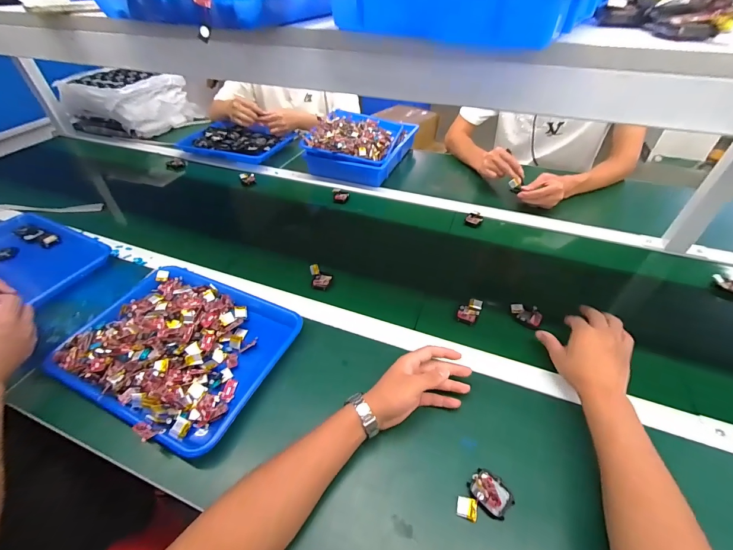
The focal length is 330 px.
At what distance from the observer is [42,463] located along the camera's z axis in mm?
576

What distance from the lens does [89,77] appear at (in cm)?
109.9

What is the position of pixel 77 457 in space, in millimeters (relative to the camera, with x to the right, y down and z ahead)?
(-537, 340, 621)

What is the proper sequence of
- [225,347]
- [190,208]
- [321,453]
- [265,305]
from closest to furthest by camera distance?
[321,453] < [225,347] < [265,305] < [190,208]

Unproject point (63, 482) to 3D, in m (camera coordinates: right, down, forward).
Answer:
(-0.553, 0.378, 0.610)

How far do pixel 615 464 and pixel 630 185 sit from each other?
2107mm

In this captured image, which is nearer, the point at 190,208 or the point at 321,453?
the point at 321,453

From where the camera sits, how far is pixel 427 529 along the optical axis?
0.377 meters

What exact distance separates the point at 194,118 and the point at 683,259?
5.083 feet

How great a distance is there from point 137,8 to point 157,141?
3.321ft

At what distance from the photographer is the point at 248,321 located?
0.576 meters

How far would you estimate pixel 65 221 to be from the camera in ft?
3.166

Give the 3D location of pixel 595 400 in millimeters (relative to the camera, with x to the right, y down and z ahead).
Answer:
(282, 156, 413)

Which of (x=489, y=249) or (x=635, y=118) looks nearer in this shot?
(x=635, y=118)

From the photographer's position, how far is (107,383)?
481 mm

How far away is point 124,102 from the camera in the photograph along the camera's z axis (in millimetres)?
1053

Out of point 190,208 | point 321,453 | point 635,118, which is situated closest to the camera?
point 635,118

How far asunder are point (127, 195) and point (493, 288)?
1.512 meters

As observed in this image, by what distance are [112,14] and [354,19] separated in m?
0.270

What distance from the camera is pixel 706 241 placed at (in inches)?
77.94

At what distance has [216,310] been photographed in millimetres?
558

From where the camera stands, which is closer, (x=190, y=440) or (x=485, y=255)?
(x=190, y=440)

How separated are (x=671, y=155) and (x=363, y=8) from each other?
265.4 centimetres
